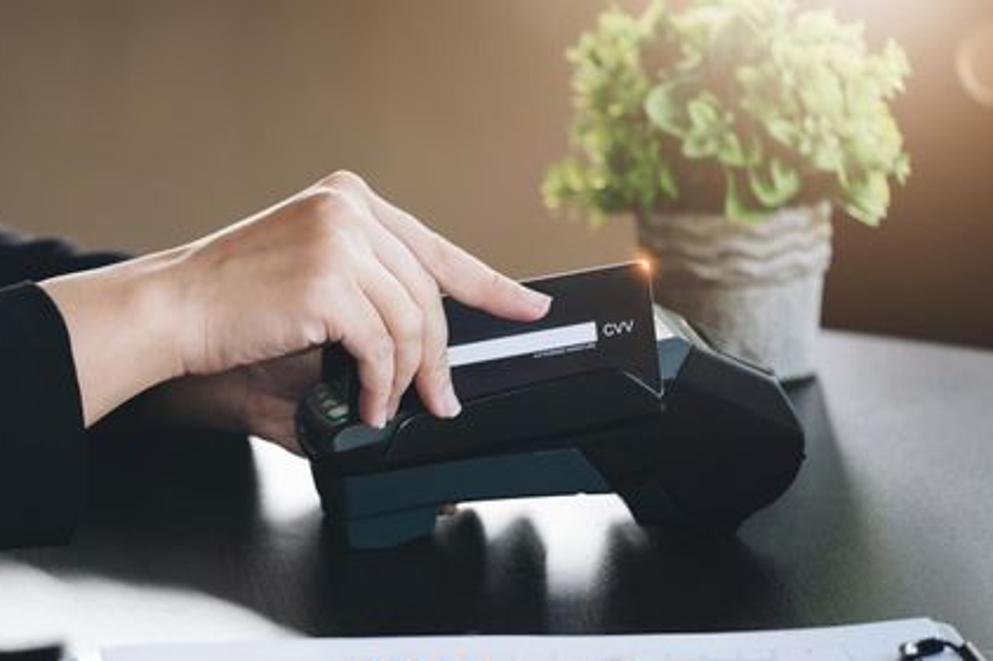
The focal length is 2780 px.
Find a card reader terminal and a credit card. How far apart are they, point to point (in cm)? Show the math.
Card reader terminal: at (561, 419), depth ≈ 96.0 cm
Credit card: at (561, 335), depth ≈ 94.7 cm
Difference in the image plane ≈ 2.9 cm
Depth difference = 96.0 − 94.7 = 1.3 cm
Distance = √(difference in the image plane² + depth difference²) = √(2.9² + 1.3²) = 3.2 cm
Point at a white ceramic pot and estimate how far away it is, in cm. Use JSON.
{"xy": [747, 281], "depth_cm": 117.3}
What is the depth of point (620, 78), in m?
1.19
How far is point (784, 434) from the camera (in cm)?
97.7
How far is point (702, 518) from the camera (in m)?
0.98
